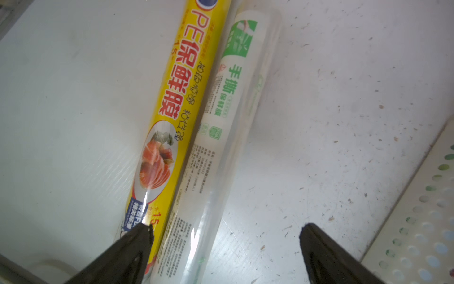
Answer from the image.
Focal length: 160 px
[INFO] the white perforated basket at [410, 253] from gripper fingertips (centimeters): 22.1
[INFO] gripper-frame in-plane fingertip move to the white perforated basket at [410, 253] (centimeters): right 19.8 and down 9.0
